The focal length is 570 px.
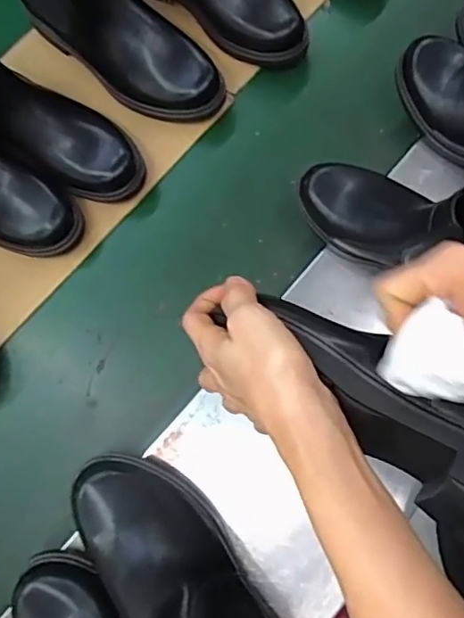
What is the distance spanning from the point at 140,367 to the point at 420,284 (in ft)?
1.290

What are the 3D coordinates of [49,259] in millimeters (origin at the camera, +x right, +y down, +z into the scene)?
(-193, -55, 640)

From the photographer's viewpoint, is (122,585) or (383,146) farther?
(383,146)

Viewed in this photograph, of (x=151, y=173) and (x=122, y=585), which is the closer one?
(x=122, y=585)

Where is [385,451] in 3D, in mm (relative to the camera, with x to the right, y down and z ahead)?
(95, 86, 344)

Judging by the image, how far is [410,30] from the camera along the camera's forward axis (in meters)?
0.666

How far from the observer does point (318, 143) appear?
643 millimetres

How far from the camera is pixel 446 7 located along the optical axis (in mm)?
671

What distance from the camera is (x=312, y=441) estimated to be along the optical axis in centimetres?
28.2

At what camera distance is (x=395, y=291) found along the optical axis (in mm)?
293

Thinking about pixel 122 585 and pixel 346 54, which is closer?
pixel 122 585

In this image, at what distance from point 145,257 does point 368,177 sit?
0.824ft

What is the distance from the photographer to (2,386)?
2.088 ft

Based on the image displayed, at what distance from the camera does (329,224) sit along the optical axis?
549mm

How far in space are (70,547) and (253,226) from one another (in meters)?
0.366

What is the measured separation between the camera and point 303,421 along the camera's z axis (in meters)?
0.285

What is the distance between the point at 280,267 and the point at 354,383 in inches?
12.64

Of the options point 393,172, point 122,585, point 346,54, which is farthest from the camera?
point 346,54

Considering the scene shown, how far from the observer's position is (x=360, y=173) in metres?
0.554

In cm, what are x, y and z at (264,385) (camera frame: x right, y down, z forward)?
(1.8, 3.9, 29.4)

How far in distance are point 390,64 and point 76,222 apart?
0.403 m

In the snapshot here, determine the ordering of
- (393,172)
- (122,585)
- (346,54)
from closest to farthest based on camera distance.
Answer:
(122,585)
(393,172)
(346,54)

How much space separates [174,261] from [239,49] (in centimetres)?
25.8
